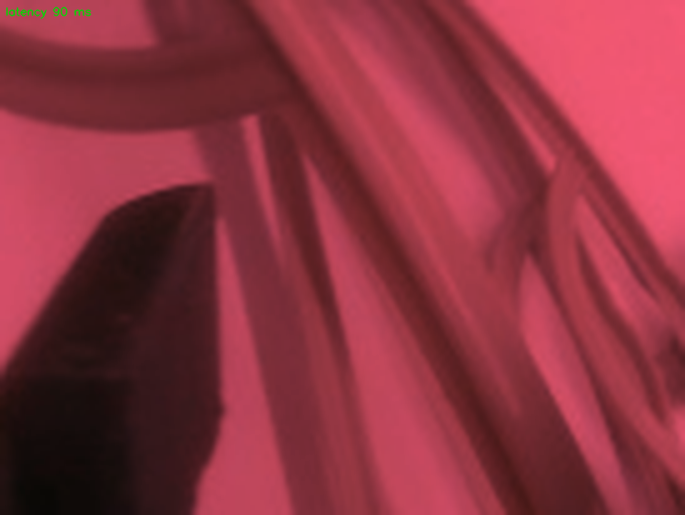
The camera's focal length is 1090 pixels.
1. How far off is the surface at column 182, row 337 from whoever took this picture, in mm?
That's 86 millimetres.
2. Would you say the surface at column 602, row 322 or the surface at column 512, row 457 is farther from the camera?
It would be the surface at column 602, row 322.
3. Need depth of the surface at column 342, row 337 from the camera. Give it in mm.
Looks like 269 millimetres.
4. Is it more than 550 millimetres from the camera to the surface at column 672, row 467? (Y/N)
N
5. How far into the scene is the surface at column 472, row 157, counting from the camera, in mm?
I'd estimate 328 millimetres.
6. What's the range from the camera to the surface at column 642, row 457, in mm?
Somewhere near 288 millimetres.
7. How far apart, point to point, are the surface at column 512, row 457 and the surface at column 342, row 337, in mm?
The distance is about 190 millimetres.
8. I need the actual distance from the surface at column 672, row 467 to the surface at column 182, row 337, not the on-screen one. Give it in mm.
Roughly 227 millimetres.
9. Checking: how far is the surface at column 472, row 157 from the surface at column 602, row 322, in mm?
Best guess: 63 millimetres.
